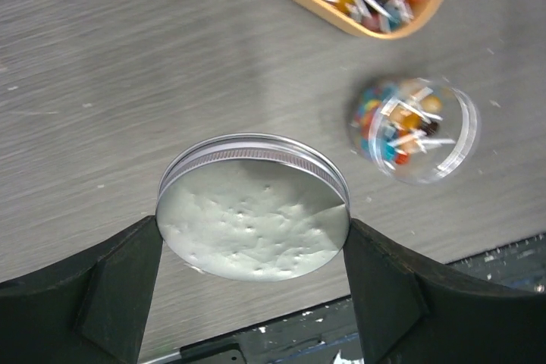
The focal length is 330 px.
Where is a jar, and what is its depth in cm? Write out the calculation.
Position in the image: (413, 129)
Edges: (395, 178), (433, 82)
Apparent size = √((433 - 395)² + (178 - 82)²) = 103 px
Real size ≈ 8.8 cm
Depth = focal length × real size / apparent size = 330 × 8.8 / 103 = 28.2 cm
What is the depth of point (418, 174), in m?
0.303
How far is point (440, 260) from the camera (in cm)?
38.5
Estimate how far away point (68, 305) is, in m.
0.074
